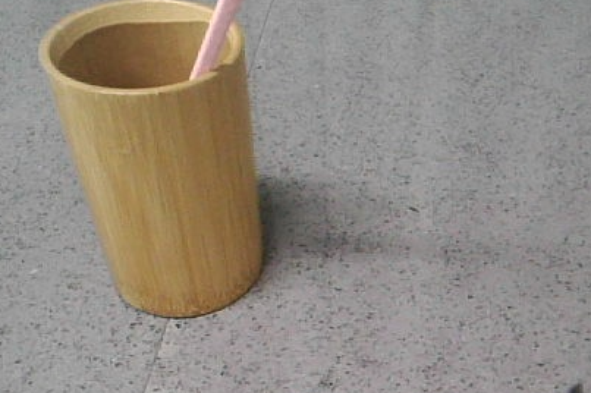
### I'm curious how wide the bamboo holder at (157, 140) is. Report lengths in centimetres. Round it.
Something like 8 cm.

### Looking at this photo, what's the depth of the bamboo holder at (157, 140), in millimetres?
292 mm.

